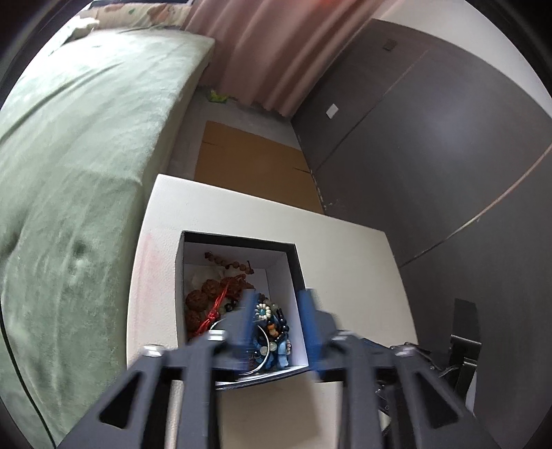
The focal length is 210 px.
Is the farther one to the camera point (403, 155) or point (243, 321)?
point (403, 155)

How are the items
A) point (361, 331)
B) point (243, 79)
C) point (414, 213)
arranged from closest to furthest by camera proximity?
point (361, 331)
point (414, 213)
point (243, 79)

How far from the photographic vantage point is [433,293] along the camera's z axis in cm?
54.5

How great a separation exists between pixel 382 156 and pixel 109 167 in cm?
93.6

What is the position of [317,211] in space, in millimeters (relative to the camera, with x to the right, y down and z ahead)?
(208, -146, 1072)

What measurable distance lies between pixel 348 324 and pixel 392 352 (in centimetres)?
20.7

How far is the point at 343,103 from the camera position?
1016 mm

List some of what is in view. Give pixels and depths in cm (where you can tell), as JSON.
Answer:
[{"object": "brown mat", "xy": [252, 162], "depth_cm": 102.6}, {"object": "silver bangle", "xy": [266, 359]}]

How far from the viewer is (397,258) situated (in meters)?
0.697

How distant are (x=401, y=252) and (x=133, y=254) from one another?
785mm

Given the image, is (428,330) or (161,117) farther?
(428,330)

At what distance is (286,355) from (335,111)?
1.311 metres

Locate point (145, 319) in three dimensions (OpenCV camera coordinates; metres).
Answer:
(-0.110, 0.066, 0.144)

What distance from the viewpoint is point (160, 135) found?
0.280 metres

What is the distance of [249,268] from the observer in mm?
182

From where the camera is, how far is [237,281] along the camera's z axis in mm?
178

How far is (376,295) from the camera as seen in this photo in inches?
12.10

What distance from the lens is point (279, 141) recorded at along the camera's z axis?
1.276 meters
